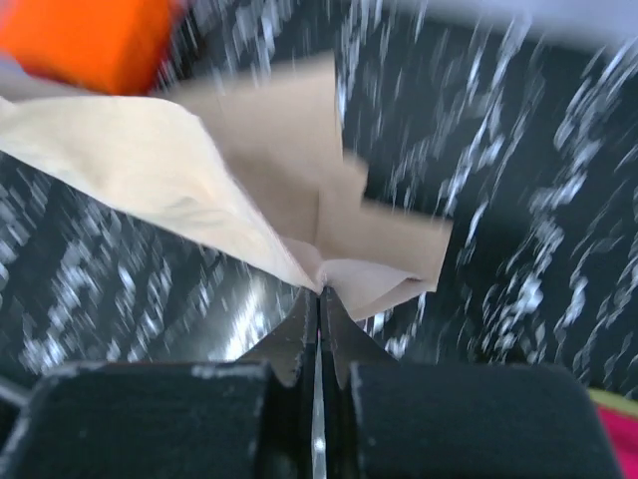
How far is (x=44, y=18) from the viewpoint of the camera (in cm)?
55.4

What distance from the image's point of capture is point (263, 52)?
0.59 meters

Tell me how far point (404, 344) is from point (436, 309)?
0.06 m

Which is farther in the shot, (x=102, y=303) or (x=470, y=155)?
(x=102, y=303)

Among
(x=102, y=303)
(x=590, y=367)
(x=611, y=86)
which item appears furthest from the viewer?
(x=102, y=303)

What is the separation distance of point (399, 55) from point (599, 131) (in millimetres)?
284

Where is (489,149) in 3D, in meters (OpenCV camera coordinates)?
(0.222, -0.126, 0.517)

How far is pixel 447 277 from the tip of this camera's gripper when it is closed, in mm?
388

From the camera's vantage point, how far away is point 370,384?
0.04 metres

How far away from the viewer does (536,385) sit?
0.109 feet

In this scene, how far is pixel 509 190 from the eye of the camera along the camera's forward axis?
1.659 ft

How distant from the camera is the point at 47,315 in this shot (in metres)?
0.58

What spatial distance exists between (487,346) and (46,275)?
64.3 cm

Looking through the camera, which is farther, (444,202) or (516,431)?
(444,202)

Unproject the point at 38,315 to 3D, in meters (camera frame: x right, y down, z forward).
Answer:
(-0.431, 0.109, 0.584)

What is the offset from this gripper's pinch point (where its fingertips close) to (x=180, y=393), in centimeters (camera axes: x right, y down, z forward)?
(-1.0, -0.7, -11.6)

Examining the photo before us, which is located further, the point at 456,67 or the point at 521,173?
the point at 456,67

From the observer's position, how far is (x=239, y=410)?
0.03 m

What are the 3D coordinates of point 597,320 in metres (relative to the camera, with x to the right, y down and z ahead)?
(0.332, 0.093, 0.467)

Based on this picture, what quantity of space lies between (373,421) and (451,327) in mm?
493

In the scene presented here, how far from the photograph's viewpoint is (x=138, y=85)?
56.8cm

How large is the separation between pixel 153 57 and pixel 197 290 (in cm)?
35.3

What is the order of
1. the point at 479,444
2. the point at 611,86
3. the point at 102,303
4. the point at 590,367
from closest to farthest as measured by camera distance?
the point at 479,444 → the point at 590,367 → the point at 611,86 → the point at 102,303

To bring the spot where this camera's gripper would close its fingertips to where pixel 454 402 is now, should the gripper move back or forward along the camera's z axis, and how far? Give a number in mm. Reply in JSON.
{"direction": "back", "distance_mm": 117}

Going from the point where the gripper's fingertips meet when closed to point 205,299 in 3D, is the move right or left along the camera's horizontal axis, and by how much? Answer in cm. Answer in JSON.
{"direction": "left", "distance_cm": 16.2}

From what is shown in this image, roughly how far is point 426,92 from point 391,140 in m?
0.08

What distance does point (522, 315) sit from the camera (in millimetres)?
481
